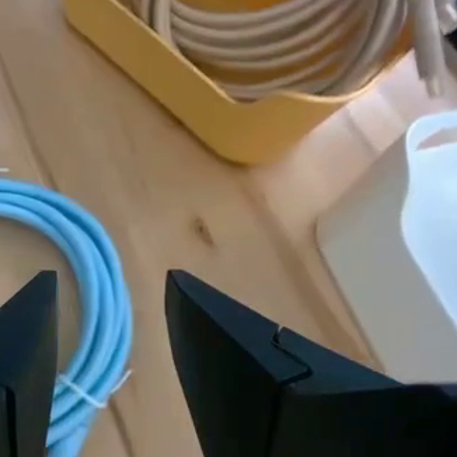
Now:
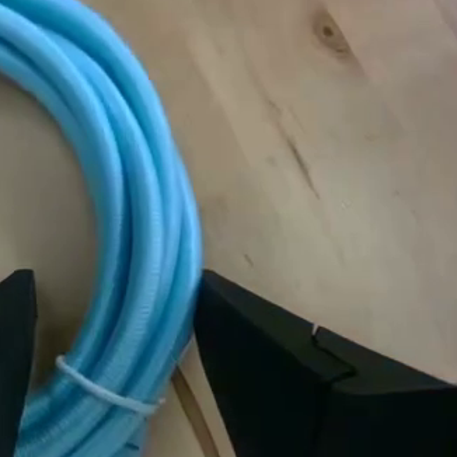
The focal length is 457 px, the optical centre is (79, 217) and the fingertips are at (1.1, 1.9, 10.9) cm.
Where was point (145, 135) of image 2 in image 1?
[108, 269]
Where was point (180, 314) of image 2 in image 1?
[122, 359]
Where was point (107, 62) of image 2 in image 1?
[91, 233]
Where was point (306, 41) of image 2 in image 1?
[190, 234]
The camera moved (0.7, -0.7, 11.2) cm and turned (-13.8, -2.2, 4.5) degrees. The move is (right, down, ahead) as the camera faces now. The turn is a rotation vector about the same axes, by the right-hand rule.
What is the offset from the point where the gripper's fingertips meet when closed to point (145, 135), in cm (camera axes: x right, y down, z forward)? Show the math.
Same point in image 1: (108, 269)
Lens distortion: small
Without the rotation = (108, 269) rotated by (13.8, 2.2, -4.5) degrees = (125, 155)
Shift in x = 125 - 145 = -20 px
Pixels from centre = 125 - 79 = 46 px
Depth = (focal length * move right - pixels from centre * move ahead) / shift = (457 * 0.7 - 46 * 11.2) / (-20) = (319.9 - 515.2) / (-20) = -195.3 / (-20) = 9.8 cm
Right of the camera = (x - centre x) * depth / focal length = (145 - 79) * 9.8 / 457 = 1.4 cm
Down from the camera = (y - centre y) * depth / focal length = (135 - 217) * 9.8 / 457 = -1.8 cm
Offset = (right, down, depth) - fingertips = (1.4, -1.8, 9.8) - (1.1, 1.9, 10.9) = (0.3, -3.7, -1.1) cm
Between the fingers? no
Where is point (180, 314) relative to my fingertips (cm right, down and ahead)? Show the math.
Same point in image 1: (122, 359)
Lens distortion: small
Without the rotation = (122, 359) rotated by (13.8, 2.2, -4.5) degrees = (144, 241)
Shift in y = 241 - 314 = -73 px
Pixels from centre = 241 - 217 = 24 px
Depth = (focal length * move down - pixels from centre * move ahead) / shift = (457 * (-0.7) - 24 * 11.2) / (-73) = (-319.9 - 268.8) / (-73) = -588.7 / (-73) = 8.1 cm
Right of the camera = (x - centre x) * depth / focal length = (180 - 79) * 8.1 / 457 = 1.8 cm
Down from the camera = (y - centre y) * depth / focal length = (314 - 217) * 8.1 / 457 = 1.7 cm
Offset = (right, down, depth) - fingertips = (1.8, 1.7, 8.1) - (1.1, 1.9, 10.9) = (0.7, -0.2, -2.8) cm
Between the fingers? maybe
